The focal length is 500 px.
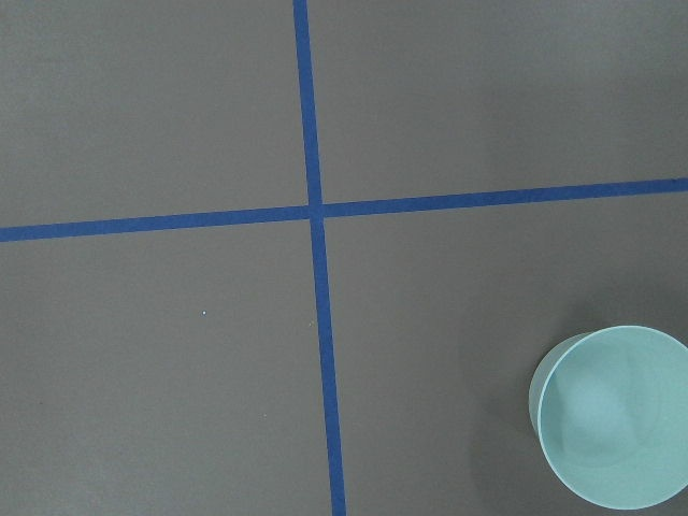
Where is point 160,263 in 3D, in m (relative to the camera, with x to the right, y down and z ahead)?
(-0.135, 0.003, 0.367)

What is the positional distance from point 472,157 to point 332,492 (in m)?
0.27

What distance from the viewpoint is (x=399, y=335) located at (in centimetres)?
37.2

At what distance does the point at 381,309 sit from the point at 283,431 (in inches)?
4.58

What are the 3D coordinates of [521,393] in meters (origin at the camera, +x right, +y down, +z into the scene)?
(0.134, 0.101, 0.375)

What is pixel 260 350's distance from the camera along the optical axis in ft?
1.21

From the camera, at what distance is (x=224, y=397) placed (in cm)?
36.9

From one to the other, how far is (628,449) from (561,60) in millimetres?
297

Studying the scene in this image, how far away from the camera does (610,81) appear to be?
37.3cm

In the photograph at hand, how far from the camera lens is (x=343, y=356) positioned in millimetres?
371

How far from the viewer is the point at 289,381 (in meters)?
0.37

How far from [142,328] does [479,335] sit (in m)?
0.25

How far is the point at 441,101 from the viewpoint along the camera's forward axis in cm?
37.1

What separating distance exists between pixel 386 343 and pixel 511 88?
21.2 centimetres

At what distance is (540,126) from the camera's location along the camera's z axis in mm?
373

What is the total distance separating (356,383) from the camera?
0.37m

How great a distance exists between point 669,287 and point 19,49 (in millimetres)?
515

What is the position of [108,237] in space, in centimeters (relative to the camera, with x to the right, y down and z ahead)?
(-17.3, -1.7, 36.6)
